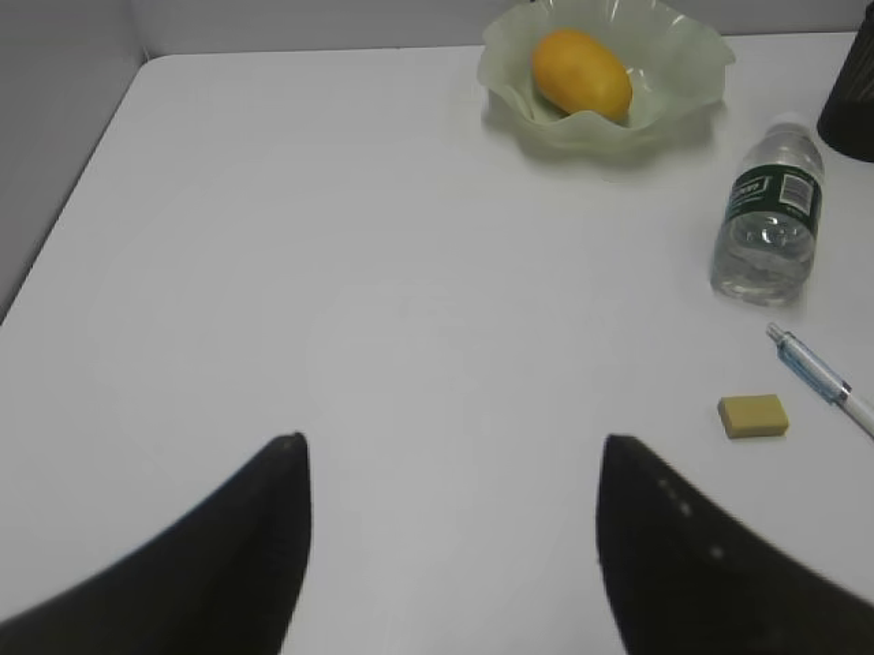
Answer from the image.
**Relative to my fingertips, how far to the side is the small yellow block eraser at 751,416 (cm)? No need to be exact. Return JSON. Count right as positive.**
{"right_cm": 17}

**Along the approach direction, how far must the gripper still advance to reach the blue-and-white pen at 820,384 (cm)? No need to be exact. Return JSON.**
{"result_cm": 26}

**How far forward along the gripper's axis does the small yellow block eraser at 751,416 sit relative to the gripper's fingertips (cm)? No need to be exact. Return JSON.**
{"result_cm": 24}

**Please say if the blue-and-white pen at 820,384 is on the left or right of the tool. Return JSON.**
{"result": "right"}

